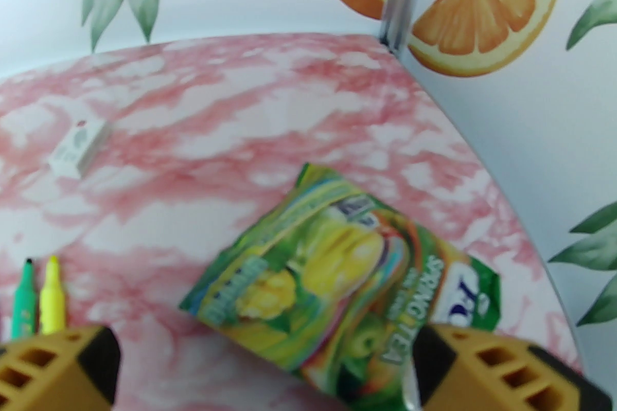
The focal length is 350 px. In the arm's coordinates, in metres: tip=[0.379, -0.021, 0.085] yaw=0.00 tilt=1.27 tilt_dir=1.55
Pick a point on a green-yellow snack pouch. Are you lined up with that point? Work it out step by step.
Green-yellow snack pouch: pixel (350, 276)
Where the gripper would land if it went straight down: (263, 397)
Gap right in the picture ≈ 0.041 m
Gap up in the picture ≈ 0.053 m
Picture right, in the arm's axes = (cos(yaw), sin(yaw)) = (cos(0.00), sin(0.00)) = (1.000, 0.000)
Picture up, in the arm's axes = (-sin(yaw), cos(yaw)) = (0.000, 1.000)
Move = gap right × picture right + gap up × picture up = 0.041 × (1.000, 0.000) + 0.053 × (0.000, 1.000) = (0.041, 0.053) m
Goal = tip + move = (0.379, -0.021) + (0.041, 0.053) = (0.420, 0.032) m
Length of the move = √(0.041² + 0.053²) = 0.067 m
Lined up (within 0.02 m)? 0.067 ≥ 0.02, so no
